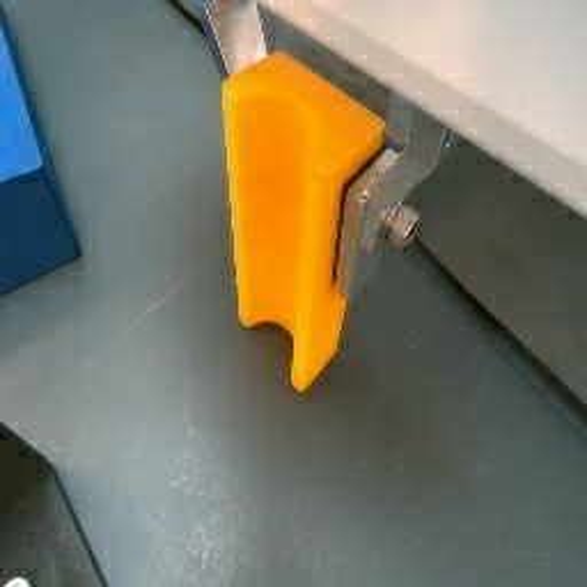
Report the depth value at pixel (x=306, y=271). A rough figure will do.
Close to 0.13m.
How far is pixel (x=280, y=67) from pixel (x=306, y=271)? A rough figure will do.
My estimate is 0.05m.
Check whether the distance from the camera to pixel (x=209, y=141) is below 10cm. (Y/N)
N
